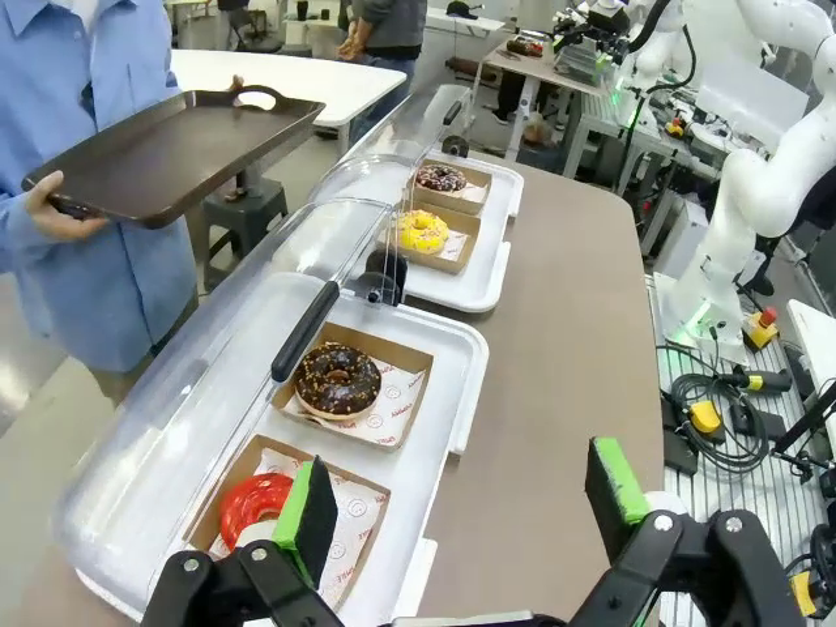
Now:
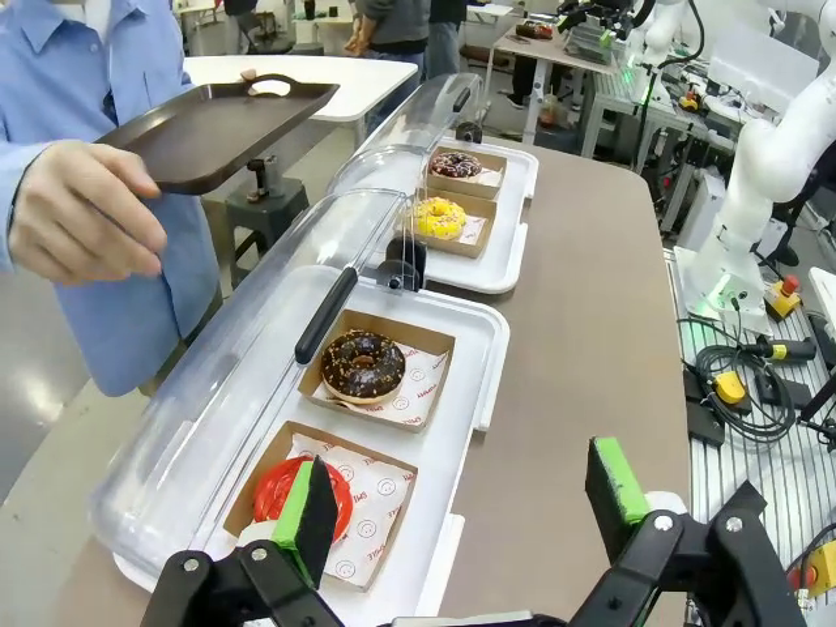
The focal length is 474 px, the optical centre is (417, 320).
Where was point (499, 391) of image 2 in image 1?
[476, 412]
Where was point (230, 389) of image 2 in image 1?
[199, 398]
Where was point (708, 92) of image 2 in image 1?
[695, 119]
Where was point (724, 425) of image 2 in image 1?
[698, 454]
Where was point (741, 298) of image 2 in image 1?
[719, 327]
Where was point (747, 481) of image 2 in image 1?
[720, 510]
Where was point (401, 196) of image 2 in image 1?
[387, 208]
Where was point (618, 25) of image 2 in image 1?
[614, 49]
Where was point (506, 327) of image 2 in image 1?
[485, 347]
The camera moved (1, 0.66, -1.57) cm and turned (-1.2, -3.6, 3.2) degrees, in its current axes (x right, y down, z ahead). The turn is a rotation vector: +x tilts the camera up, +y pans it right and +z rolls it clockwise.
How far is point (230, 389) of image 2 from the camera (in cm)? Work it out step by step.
Same point in image 1: (199, 398)
Lens distortion: too large to triangulate
Estimated depth ≈ 32.9 cm
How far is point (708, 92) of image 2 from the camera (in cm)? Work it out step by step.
Same point in image 1: (695, 119)
Lens distortion: too large to triangulate
Estimated depth ≈ 201.0 cm
